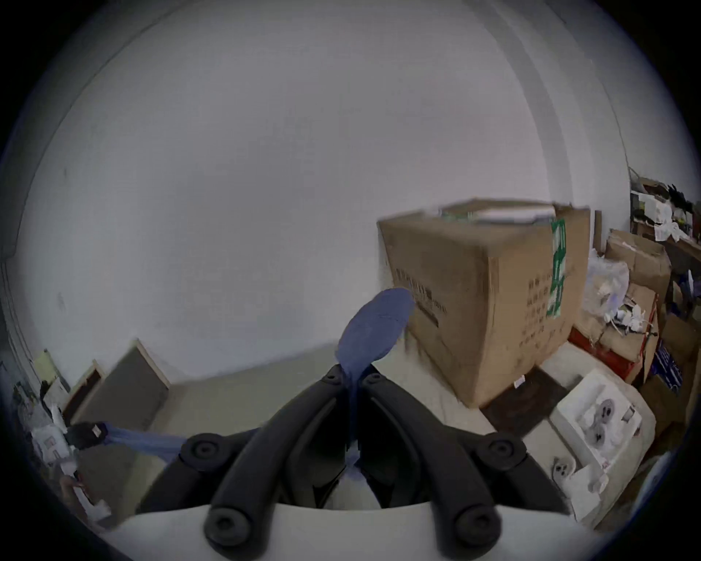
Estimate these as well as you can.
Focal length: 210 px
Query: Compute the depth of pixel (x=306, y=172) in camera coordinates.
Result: 722 millimetres
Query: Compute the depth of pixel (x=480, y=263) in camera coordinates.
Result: 307 millimetres
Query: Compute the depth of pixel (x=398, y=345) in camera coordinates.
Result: 824 millimetres
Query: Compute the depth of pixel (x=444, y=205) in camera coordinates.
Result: 847 millimetres
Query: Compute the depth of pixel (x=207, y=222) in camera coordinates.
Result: 703 millimetres
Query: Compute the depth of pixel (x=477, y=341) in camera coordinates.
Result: 377 millimetres
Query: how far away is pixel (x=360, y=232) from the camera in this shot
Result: 837 millimetres
